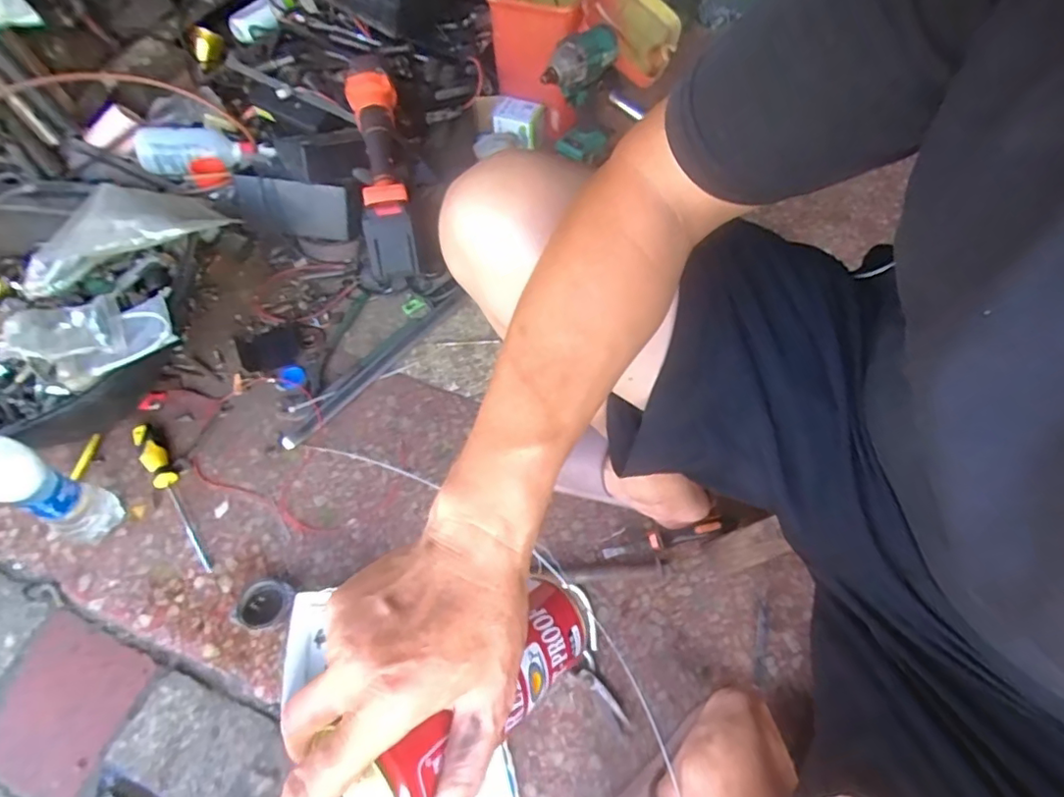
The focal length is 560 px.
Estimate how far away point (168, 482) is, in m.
0.706
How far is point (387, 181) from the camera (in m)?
0.767
